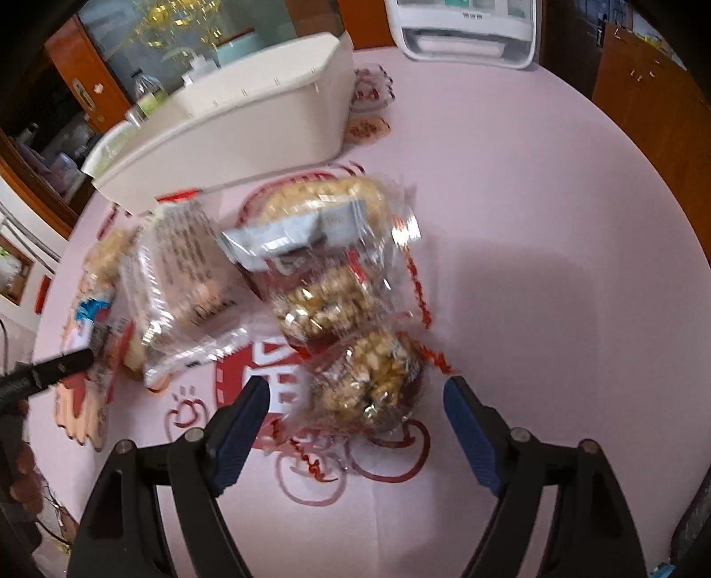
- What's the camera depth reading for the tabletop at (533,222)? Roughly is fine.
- From the viewpoint of this photo, the tabletop at (533,222) is 158 mm away.
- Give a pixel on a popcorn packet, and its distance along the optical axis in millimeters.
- (369,383), 108 mm
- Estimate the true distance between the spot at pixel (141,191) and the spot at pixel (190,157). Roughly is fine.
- Measured in 3D, the distance from the spot at pixel (141,191) to the spot at pixel (190,157) is 100 mm.
